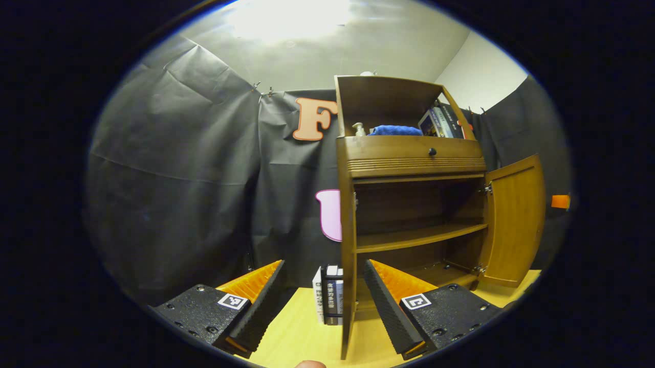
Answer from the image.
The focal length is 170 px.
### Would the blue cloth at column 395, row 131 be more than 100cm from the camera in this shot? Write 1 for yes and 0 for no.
0

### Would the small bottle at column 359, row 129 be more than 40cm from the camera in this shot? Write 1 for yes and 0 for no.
1

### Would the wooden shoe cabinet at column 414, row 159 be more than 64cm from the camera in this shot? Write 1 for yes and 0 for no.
0

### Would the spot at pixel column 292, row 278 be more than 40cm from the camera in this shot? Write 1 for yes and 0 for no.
1

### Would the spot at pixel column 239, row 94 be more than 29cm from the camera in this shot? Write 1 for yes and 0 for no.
1

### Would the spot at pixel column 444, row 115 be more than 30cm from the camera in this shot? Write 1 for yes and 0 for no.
1

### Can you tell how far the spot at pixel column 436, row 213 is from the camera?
67.8cm.

